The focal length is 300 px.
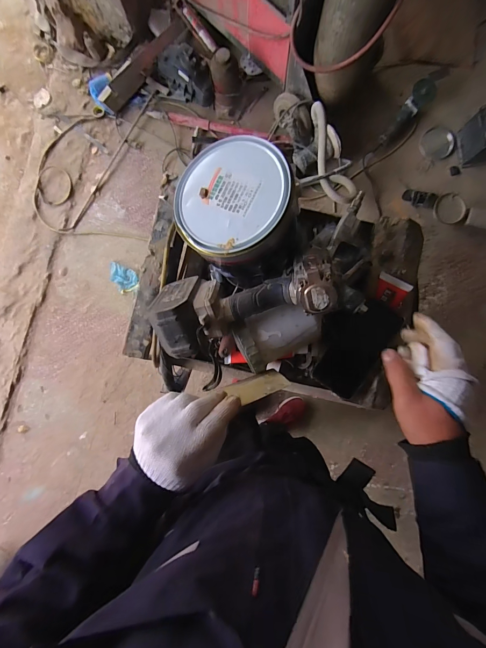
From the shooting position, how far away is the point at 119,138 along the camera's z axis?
1.420 meters

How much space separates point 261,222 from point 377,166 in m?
1.345

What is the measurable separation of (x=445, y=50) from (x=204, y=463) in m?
2.109

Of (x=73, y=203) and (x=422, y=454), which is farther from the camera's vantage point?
(x=73, y=203)

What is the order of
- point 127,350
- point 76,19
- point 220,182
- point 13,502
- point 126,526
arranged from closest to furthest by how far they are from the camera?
point 126,526 → point 220,182 → point 127,350 → point 76,19 → point 13,502

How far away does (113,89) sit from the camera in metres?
1.314

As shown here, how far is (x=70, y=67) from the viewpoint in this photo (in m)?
1.403

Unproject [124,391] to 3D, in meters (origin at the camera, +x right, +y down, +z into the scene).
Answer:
(-0.553, 0.318, 1.426)

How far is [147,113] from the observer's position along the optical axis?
1.405 metres

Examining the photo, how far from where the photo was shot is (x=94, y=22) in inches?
51.37

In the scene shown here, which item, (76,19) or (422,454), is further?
(76,19)

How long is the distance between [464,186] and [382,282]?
1.274m

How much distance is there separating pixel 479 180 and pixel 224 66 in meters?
1.182

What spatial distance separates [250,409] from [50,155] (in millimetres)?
1458

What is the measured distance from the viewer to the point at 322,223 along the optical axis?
0.552 meters

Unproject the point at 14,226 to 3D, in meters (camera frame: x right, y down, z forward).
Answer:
(-1.070, -0.456, 1.423)

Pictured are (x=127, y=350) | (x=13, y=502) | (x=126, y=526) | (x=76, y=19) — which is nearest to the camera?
(x=126, y=526)

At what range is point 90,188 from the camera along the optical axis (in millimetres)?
1414

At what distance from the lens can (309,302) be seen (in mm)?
378

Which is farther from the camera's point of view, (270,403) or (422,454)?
(270,403)

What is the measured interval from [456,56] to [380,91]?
0.473 metres

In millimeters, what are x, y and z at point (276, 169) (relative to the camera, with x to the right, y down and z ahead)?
(39, -182, 359)

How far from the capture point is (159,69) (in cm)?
135.4
